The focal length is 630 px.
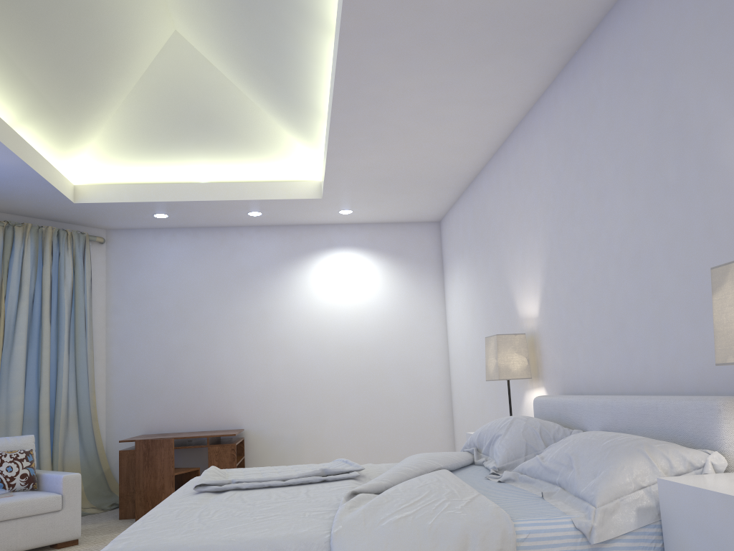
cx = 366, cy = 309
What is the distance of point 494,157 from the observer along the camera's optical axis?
4.50 m

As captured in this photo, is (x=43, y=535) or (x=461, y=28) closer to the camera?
(x=461, y=28)

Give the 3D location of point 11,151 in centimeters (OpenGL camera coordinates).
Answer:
(-224, 100, -400)

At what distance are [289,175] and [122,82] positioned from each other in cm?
148

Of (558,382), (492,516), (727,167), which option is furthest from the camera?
(558,382)

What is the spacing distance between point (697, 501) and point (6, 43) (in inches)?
156

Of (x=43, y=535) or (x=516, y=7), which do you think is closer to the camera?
(x=516, y=7)

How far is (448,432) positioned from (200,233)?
9.86 ft

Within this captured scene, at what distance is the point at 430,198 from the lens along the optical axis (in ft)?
17.9

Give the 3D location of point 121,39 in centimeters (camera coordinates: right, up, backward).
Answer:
(-158, 174, -409)

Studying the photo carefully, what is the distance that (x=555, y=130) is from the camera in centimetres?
344

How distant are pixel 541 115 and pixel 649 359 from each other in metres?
1.67

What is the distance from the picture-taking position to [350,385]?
5.97 meters

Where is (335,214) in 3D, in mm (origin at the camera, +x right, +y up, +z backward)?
(-293, 869, -5826)

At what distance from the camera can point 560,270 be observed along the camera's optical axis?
344cm

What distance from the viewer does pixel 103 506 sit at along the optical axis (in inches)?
212

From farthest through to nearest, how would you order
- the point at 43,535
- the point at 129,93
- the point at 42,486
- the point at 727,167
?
1. the point at 129,93
2. the point at 42,486
3. the point at 43,535
4. the point at 727,167

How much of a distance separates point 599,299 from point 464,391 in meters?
2.69

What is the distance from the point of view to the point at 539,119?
3654 millimetres

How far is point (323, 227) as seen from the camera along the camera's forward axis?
6.14 meters

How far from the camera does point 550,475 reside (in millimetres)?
2272

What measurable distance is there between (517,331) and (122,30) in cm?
318

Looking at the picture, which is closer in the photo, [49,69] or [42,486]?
[49,69]
